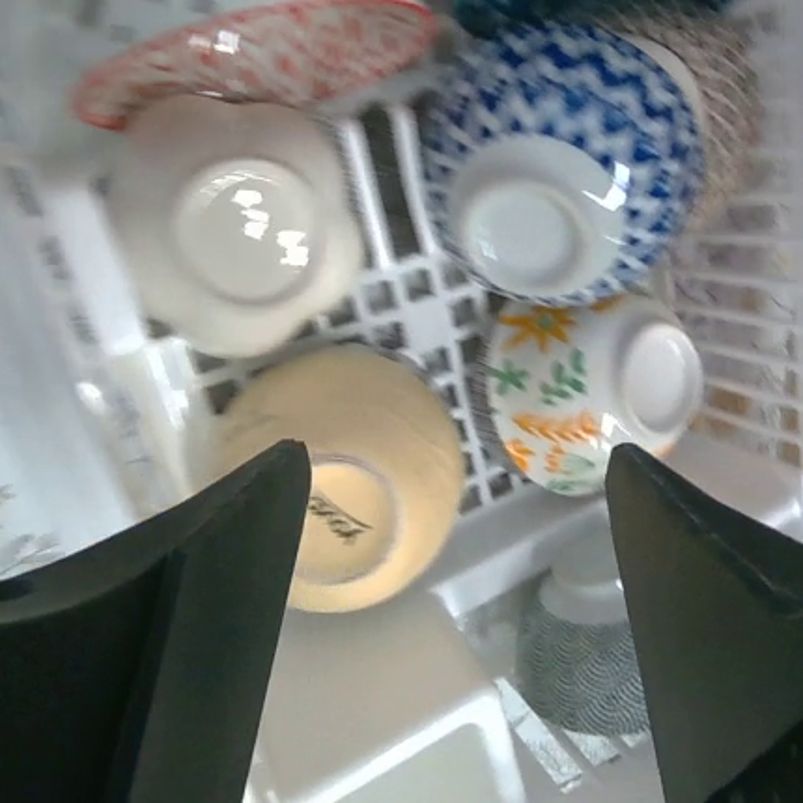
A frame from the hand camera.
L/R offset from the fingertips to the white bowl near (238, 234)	2.9 inches to the left
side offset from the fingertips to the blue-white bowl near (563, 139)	1.4 inches to the right
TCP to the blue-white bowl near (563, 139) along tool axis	5.4 inches
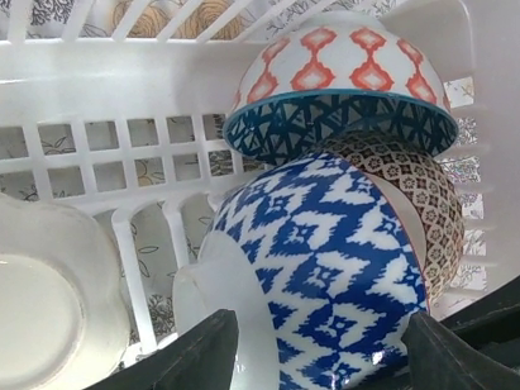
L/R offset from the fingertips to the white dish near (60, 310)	4.2 inches to the left
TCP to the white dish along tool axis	1.1 inches
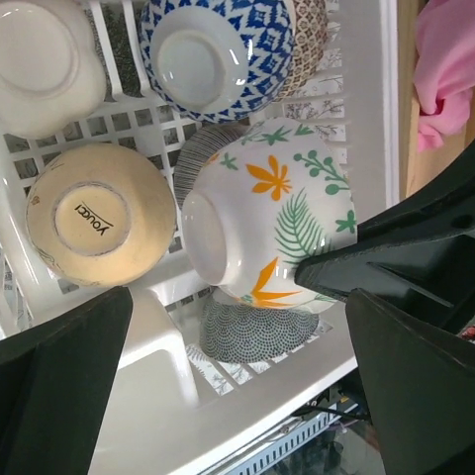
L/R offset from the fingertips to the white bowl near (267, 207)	0.5 inches to the right
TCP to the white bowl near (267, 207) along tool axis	2.0 inches
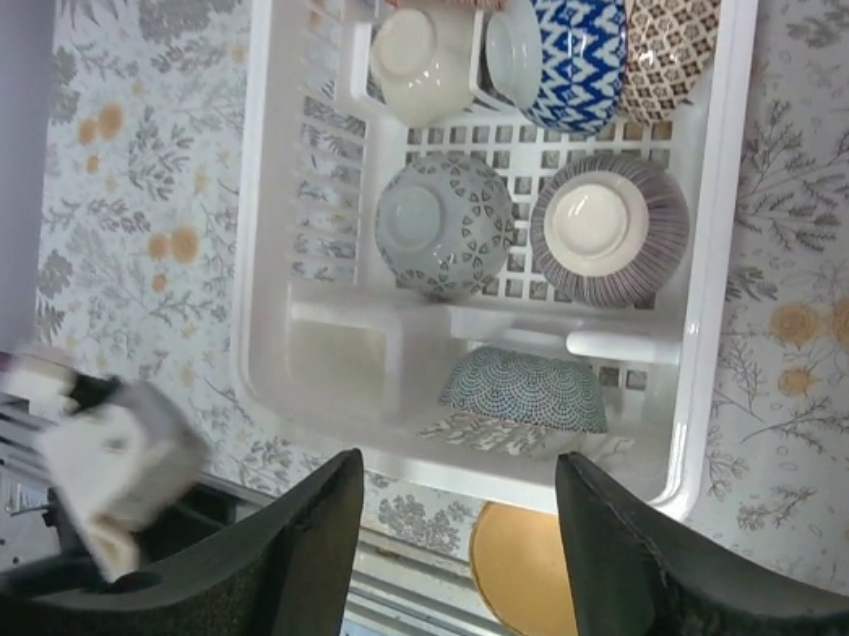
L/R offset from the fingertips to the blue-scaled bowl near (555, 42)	2.2 inches to the right
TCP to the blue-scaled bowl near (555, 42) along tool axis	11.4 inches
